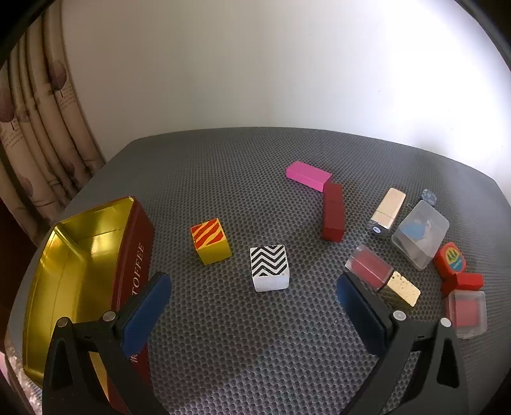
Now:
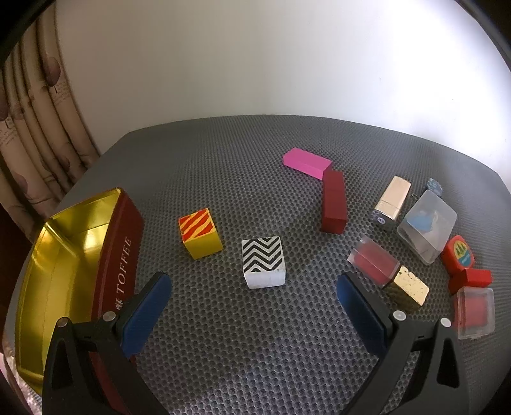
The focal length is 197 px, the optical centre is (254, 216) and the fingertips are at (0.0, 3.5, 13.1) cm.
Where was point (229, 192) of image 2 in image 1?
[236, 203]
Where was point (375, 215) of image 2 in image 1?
[371, 224]
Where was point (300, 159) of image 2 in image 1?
[302, 172]
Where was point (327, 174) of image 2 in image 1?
[327, 187]
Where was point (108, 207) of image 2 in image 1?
[120, 215]
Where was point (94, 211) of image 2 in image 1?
[104, 217]
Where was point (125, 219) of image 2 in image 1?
[139, 227]
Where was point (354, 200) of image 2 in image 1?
[352, 211]
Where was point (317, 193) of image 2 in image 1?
[317, 204]
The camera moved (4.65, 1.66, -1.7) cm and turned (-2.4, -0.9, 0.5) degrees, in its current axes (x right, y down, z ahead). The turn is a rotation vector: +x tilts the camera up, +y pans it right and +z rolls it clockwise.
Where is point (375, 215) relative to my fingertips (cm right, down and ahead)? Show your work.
In image 1: (371, 224)
Lens distortion: too large to triangulate
Depth by eye ≈ 18.0 cm
Right of the camera ≈ 12.8 cm
Down from the camera ≈ -0.1 cm
From the fingertips = (right, down, depth) - fingertips = (12.8, -0.1, 18.0) - (0.0, 3.5, 13.1) = (12.8, -3.6, 4.9) cm
Is that point where the fingertips would close? no
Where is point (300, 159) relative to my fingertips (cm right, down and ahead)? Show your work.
In image 1: (302, 172)
Lens distortion: too large to triangulate
Depth by eye ≈ 24.7 cm
Right of the camera ≈ 6.0 cm
Down from the camera ≈ -7.5 cm
From the fingertips = (right, down, depth) - fingertips = (6.0, -7.5, 24.7) - (0.0, 3.5, 13.1) = (6.0, -11.0, 11.6) cm
Is that point where the fingertips would close? no
